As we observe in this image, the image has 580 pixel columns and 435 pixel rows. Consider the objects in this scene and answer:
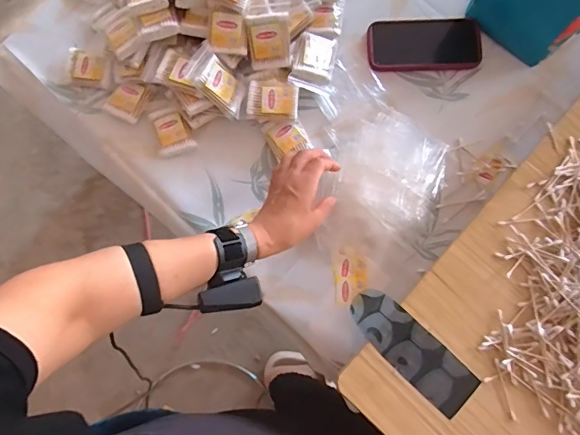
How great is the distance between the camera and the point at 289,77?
64.0 centimetres

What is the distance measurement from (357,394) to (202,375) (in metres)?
0.628

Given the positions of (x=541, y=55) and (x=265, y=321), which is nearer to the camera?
(x=541, y=55)

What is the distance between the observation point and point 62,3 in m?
0.731

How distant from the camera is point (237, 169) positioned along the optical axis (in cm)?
66.0

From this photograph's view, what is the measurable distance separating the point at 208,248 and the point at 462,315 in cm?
32.6

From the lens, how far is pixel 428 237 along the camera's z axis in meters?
0.634

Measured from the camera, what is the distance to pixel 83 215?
3.758 feet

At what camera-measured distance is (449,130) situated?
0.674 m

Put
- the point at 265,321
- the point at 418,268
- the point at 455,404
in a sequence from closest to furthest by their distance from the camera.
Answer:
the point at 455,404
the point at 418,268
the point at 265,321

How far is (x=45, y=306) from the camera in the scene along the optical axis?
36.1 cm

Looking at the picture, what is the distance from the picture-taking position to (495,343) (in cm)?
53.9

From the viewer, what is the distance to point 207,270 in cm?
48.3

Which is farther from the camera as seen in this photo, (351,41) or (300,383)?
(300,383)

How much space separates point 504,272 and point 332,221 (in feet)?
0.761

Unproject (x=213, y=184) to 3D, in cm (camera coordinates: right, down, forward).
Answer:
(-11.4, -4.9, 65.3)

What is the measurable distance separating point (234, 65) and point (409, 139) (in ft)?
0.916

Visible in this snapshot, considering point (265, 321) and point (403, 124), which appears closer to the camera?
point (403, 124)

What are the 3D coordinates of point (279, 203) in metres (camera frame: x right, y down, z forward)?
(-0.013, -0.017, 0.543)

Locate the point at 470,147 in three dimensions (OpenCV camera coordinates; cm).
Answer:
(27.5, -10.6, 66.8)

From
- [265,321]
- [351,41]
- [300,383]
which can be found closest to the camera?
[351,41]

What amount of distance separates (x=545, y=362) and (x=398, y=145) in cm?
33.7

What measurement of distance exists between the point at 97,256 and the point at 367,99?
458 millimetres
